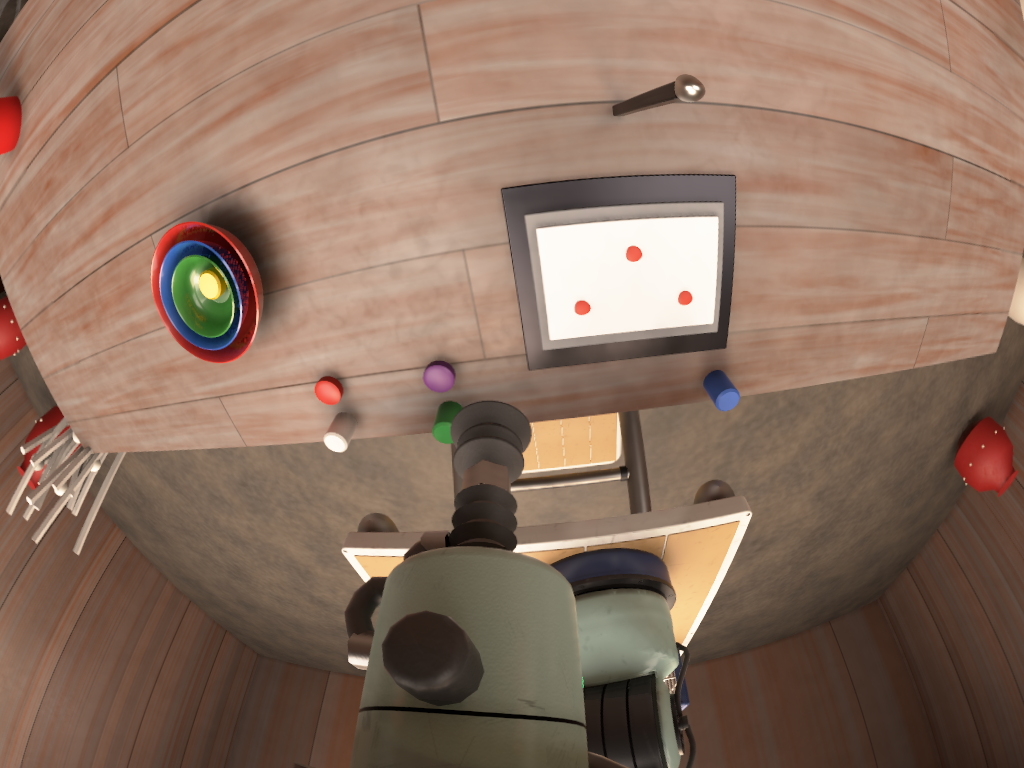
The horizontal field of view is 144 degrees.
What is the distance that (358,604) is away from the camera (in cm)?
7.5

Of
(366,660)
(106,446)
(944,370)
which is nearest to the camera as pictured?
(366,660)

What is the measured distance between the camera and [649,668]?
0.31 meters

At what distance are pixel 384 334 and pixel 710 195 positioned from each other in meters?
0.41

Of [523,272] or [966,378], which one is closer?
[523,272]

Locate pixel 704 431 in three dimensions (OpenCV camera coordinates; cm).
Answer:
(80.0, 19.7, 155.5)

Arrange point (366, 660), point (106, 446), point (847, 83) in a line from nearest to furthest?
point (366, 660)
point (847, 83)
point (106, 446)

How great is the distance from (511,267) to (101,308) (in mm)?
719

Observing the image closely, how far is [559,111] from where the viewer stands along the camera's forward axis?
340mm

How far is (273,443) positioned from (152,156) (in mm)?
484

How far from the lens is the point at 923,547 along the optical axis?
8.140 ft

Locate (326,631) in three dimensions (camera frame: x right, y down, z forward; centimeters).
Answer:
(-165.0, 220.2, 289.4)

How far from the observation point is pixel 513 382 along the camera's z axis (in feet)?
1.69

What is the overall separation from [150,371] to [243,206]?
386 mm

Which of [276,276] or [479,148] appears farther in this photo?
[276,276]

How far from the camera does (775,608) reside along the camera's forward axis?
267.1cm

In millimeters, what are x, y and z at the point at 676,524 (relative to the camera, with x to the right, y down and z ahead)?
(171, 146, 382)

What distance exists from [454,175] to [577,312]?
0.20 m

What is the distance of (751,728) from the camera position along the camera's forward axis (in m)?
2.52

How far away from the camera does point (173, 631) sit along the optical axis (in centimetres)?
265.3

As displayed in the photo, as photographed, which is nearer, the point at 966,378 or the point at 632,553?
the point at 632,553

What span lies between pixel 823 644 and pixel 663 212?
5.29m

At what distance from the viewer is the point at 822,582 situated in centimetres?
249.6
